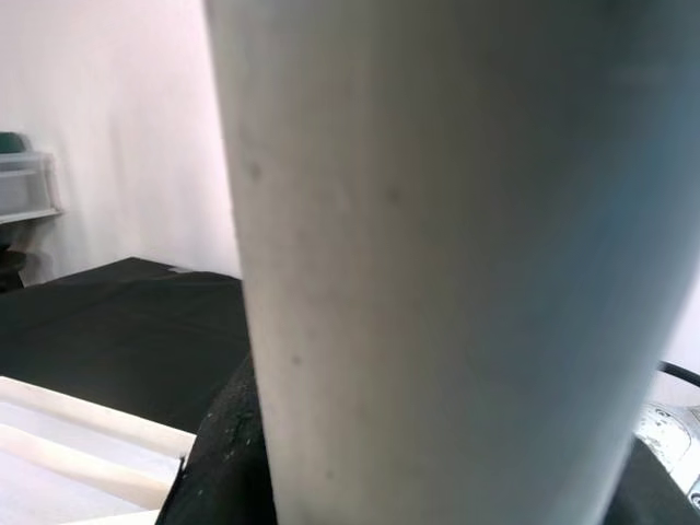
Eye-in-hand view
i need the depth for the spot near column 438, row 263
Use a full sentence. The spot near column 438, row 263 lies at roughly 0.047 meters from the camera.
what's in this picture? a big smooth grey surface fills most of the view up close, with a black-covered surface, a pale slatted or tray-like object and a clear plastic container by a white wall on the left, and a bit of silvery metal and a black cable on the right.
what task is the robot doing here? can't tell, something's blocking most of the view
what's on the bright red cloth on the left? the cloth is black, not red
